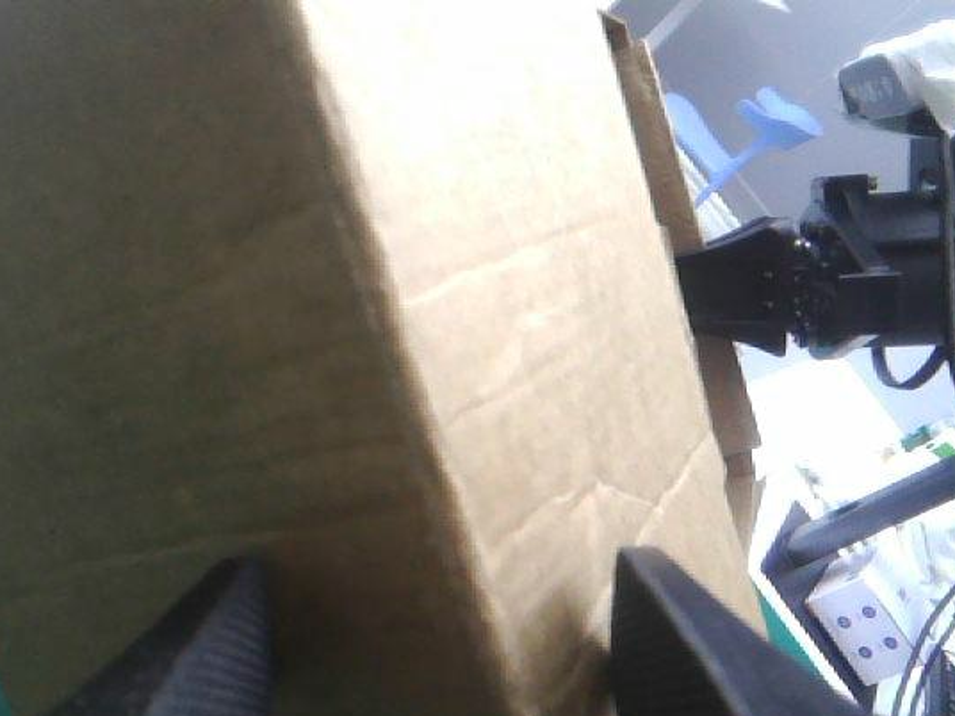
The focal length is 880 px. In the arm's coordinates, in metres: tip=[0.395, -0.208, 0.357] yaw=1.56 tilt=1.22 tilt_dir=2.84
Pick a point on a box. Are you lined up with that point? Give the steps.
Box: at (405, 357)
Where the gripper would land if lowered vertically: (442, 614)
Error right in the image ≈ -0.027 m
Error up in the image ≈ 0.011 m
Image right, in the arm's axes = (cos(yaw), sin(yaw)) = (cos(1.56), sin(1.56)) = (0.011, 1.000)
Image up, in the arm's axes = (-sin(yaw), cos(yaw)) = (-1.000, 0.011)
Move = error right × image right + error up × image up = -0.027 × (0.011, 1.000) + 0.011 × (-1.000, 0.011) = (-0.011, -0.027) m
New position = tip + move = (0.395, -0.208) + (-0.011, -0.027) = (0.384, -0.235) m
Distance to move = √((-0.011)² + (-0.027)²) = 0.029 m
Lined up (within 0.02 m)? 0.029 ≥ 0.02, so no
